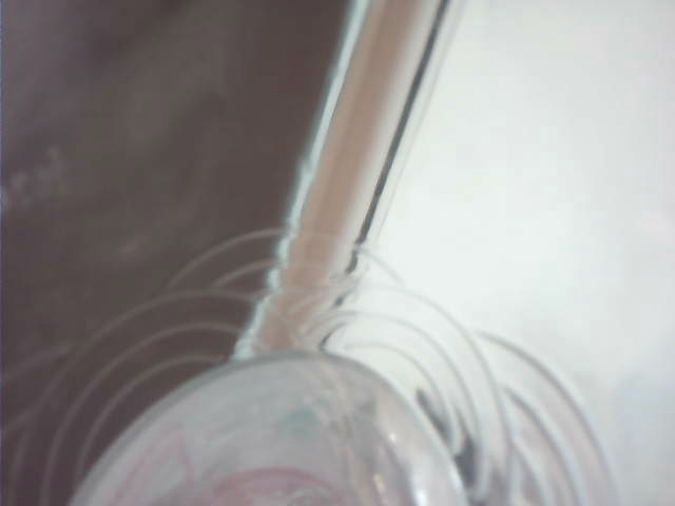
Which is further into the scene, point <580, 433> or point <551, 112>?
=> Comparing how far point <580, 433> and point <551, 112> are from the camera, the farther is point <551, 112>.
Which is further into the scene, point <605, 188> or point <368, 73>?
=> Comparing how far point <605, 188> and point <368, 73> are from the camera, the farther is point <368, 73>.
Which is further into the scene, point <5, 116> or point <615, 36>?
=> Comparing how far point <5, 116> and point <615, 36> are from the camera, the farther is point <5, 116>.
